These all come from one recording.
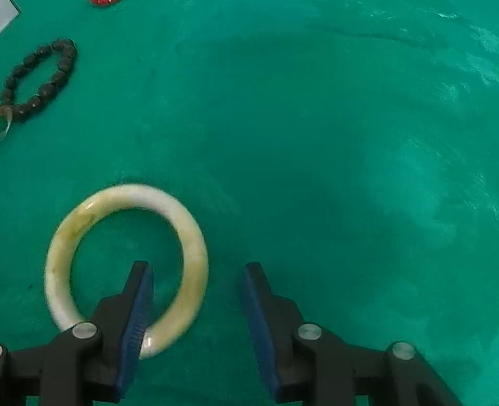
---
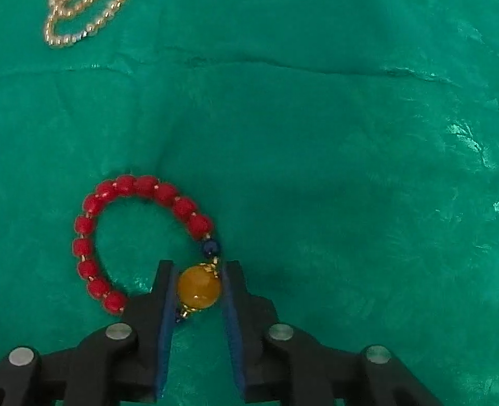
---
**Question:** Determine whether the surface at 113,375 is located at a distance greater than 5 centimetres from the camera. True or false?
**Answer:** True.

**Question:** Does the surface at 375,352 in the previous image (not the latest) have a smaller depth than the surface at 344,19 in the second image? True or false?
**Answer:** True.

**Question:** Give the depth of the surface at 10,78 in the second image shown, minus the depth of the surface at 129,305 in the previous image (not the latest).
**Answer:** 6.7 centimetres.

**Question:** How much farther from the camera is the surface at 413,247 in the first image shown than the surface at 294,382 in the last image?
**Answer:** 6.0 centimetres.

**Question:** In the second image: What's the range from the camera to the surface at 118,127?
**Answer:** 13.6 centimetres.

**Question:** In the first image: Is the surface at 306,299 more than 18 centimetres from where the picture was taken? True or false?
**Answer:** False.

